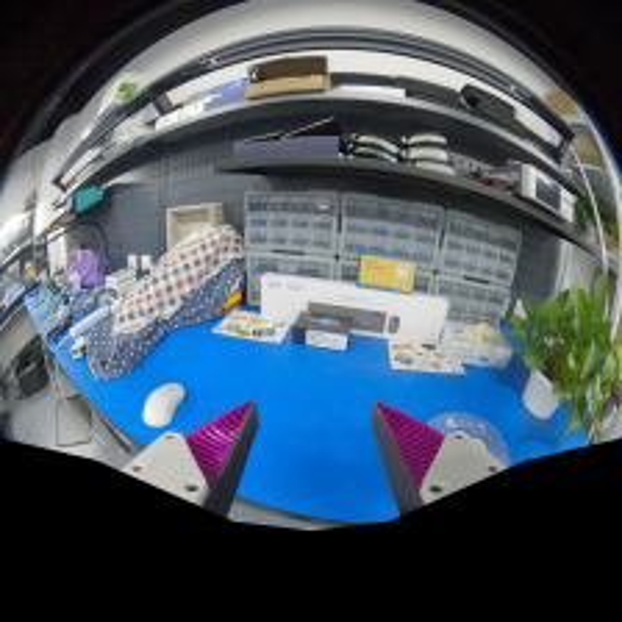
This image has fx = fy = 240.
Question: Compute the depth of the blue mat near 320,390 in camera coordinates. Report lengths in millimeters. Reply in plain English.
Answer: The blue mat near 320,390 appears at a camera distance of 475 millimetres.

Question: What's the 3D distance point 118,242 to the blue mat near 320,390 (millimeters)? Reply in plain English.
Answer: In the real scene, point 118,242 and the blue mat near 320,390 are separated by 1455 millimetres, point to point.

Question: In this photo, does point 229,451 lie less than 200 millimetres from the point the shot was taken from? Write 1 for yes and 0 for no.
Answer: 1

